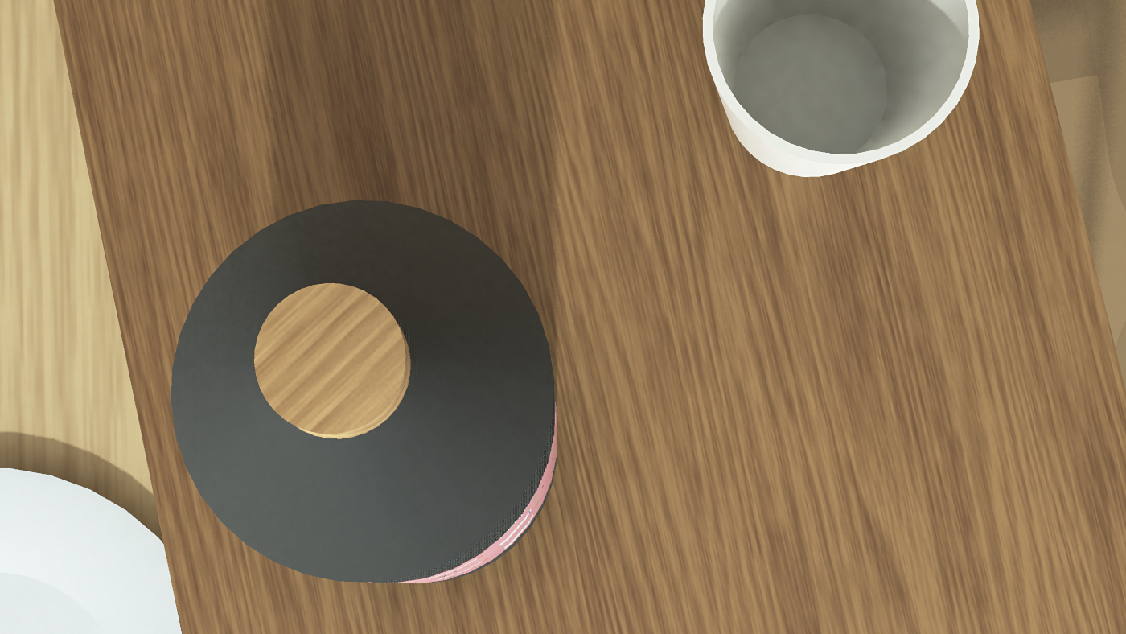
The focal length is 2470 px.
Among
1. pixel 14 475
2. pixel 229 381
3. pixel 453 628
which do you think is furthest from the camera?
pixel 14 475

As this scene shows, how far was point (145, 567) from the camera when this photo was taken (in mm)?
1025

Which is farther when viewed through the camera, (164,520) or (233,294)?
(164,520)

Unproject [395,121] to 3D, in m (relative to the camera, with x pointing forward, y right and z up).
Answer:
(0.809, -0.055, 0.064)

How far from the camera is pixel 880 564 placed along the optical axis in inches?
31.23

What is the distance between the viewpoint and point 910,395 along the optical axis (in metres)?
0.799

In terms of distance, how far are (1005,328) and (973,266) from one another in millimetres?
23

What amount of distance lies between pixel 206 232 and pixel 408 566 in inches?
10.76

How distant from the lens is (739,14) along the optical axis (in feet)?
2.524

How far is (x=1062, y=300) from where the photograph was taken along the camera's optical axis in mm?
802

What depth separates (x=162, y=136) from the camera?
0.809m

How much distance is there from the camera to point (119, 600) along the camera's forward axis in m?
1.028

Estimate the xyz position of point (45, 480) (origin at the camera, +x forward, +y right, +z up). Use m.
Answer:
(1.027, -0.215, -0.068)

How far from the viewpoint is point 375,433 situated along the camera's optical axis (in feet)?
1.666

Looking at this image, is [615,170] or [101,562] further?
[101,562]

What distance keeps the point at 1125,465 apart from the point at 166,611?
1.379ft

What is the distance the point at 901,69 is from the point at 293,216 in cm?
28.4
